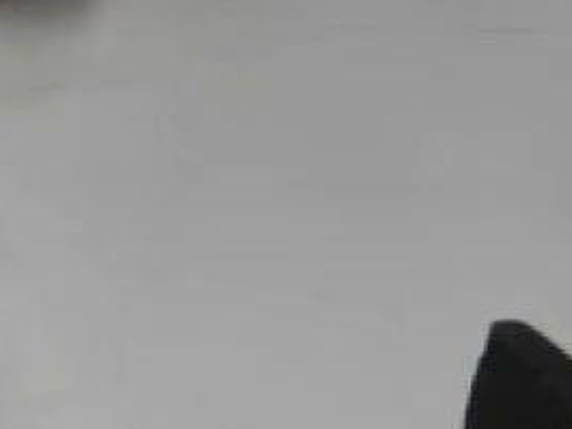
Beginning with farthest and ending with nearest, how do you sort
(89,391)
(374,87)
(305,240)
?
(374,87), (305,240), (89,391)

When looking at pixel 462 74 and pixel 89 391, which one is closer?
pixel 89 391

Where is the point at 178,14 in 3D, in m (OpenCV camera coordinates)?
(-0.046, -0.086, 0.447)

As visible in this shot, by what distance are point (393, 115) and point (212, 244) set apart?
0.09 meters

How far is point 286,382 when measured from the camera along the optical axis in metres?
0.34

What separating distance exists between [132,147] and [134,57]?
49 mm

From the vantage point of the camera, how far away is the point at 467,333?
1.172ft

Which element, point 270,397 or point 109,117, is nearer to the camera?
point 270,397

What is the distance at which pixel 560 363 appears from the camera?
0.11 metres

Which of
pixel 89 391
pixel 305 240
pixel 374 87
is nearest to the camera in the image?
pixel 89 391

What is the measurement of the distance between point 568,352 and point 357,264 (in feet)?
0.24

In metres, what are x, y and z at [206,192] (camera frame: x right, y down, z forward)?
(-0.030, -0.008, 0.389)

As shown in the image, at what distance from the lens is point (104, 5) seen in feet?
1.47

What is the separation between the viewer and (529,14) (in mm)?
451

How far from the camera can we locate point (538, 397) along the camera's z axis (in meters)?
0.10

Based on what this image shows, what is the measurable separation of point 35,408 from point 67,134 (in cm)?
11.6

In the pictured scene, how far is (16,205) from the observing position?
15.05 inches

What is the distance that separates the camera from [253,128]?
409 millimetres

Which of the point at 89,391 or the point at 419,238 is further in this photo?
the point at 419,238

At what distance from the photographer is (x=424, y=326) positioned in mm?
358

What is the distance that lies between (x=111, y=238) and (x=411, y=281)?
0.11 m

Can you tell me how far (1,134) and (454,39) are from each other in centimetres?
18.8

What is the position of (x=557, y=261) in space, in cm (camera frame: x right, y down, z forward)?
(9.4, 1.6, 37.6)
